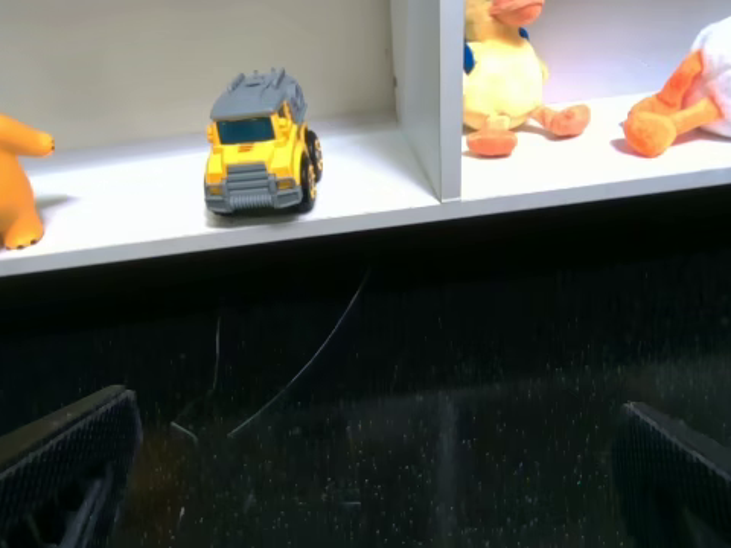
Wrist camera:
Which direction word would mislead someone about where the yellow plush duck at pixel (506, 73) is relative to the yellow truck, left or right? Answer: left
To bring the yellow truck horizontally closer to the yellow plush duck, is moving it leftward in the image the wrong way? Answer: yes
